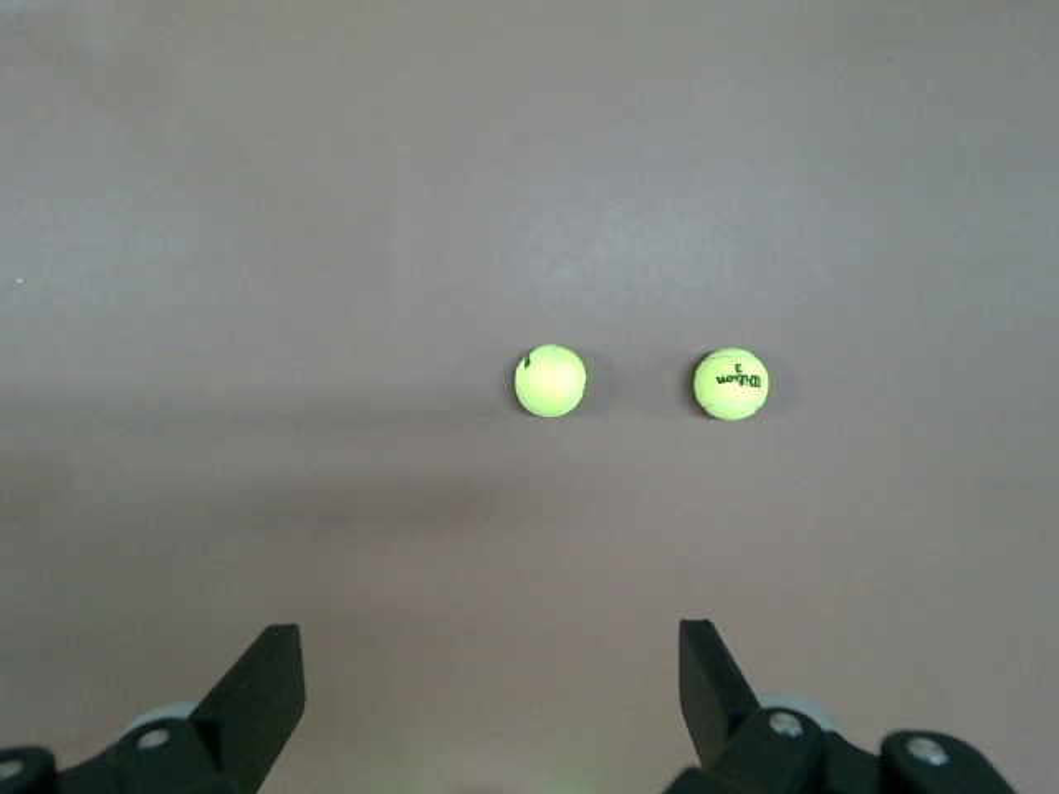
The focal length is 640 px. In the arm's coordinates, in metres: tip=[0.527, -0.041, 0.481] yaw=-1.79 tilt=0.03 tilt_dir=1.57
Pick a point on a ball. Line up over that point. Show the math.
Ball: pixel (550, 373)
Spot straight below the gripper: (529, 406)
Gap right in the image ≈ 0.018 m
Gap up in the image ≈ 0.033 m
Image right, in the arm's axes = (cos(yaw), sin(yaw)) = (cos(-1.79), sin(-1.79)) = (-0.217, -0.976)
Image up, in the arm's axes = (-sin(yaw), cos(yaw)) = (0.976, -0.217)
Move = gap right × image right + gap up × image up = 0.018 × (-0.217, -0.976) + 0.033 × (0.976, -0.217) = (0.028, -0.025) m
New position = tip + move = (0.527, -0.041) + (0.028, -0.025) = (0.555, -0.066) m
Distance to move = √(0.028² + (-0.025)²) = 0.038 m
Lined up already (within 0.02 m)? 0.038 ≥ 0.02, so no
